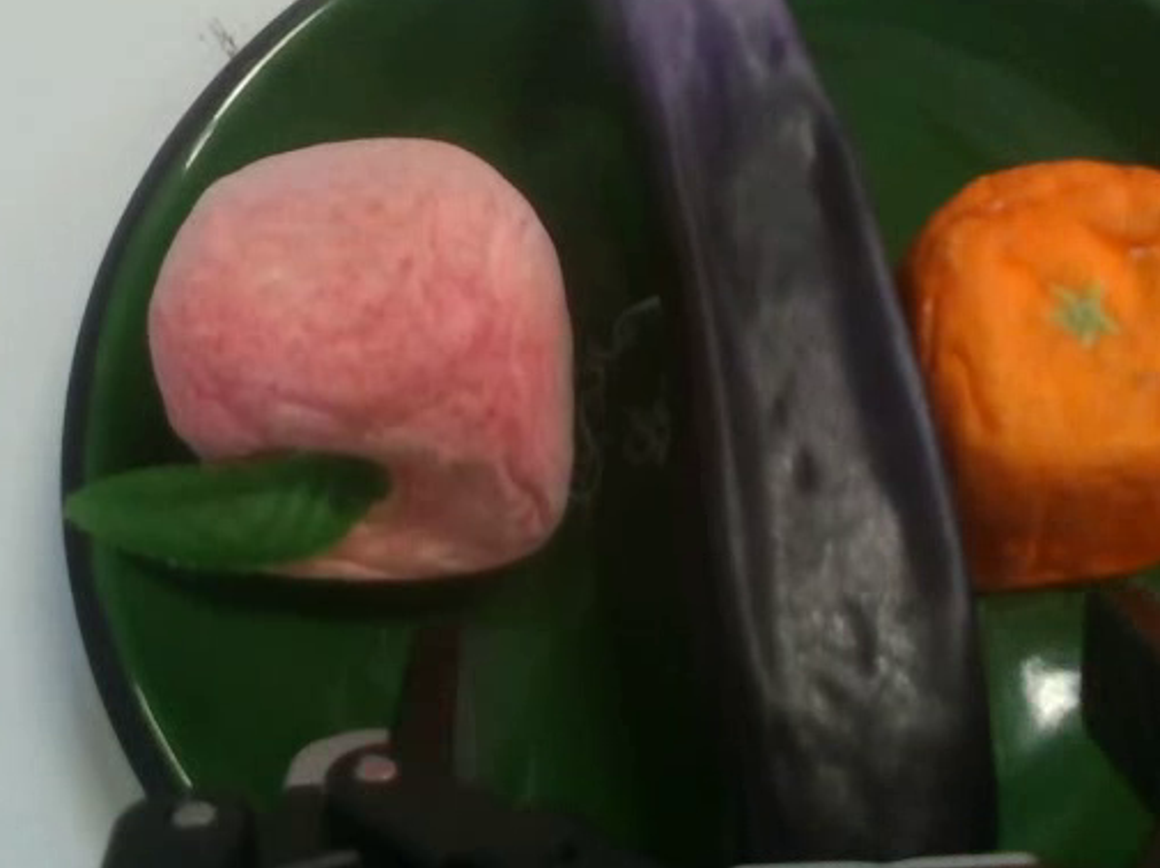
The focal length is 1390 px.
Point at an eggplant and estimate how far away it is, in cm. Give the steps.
Location: (830, 593)
Opposite edges: (682, 371), (906, 333)
Span in the image = sqrt((906 - 682)^2 + (371 - 333)^2) = 227 px
Physical span: about 3.3 cm
Distance from the camera = focal length * physical span / span in the image = 1390 * 3.3 / 227 = 20.2 cm
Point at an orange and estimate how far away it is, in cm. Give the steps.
Location: (1076, 288)
Opposite edges: (1044, 163), (1141, 565)
Span in the image = sqrt((1141 - 1044)^2 + (565 - 163)^2) = 414 px
Physical span: about 6.4 cm
Distance from the camera = focal length * physical span / span in the image = 1390 * 6.4 / 414 = 21.5 cm
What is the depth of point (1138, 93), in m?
0.253
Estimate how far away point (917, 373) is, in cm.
20.5
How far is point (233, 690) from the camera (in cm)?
22.7
